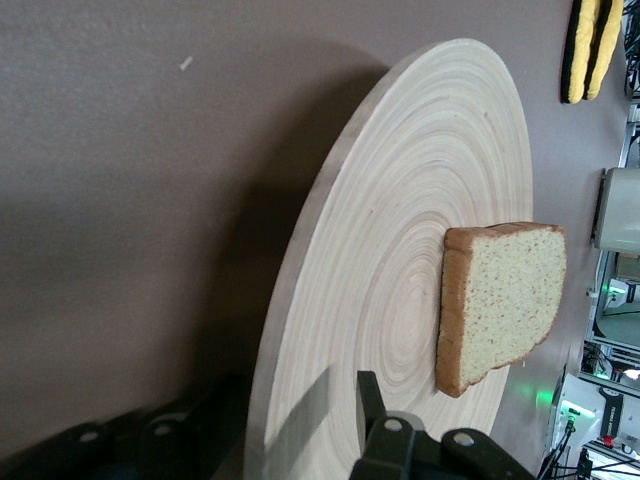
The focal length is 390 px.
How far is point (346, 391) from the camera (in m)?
0.180
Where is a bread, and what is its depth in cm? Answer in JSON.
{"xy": [503, 270], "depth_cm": 26.7}
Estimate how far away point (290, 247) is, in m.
0.108
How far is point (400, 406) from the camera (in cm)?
23.6
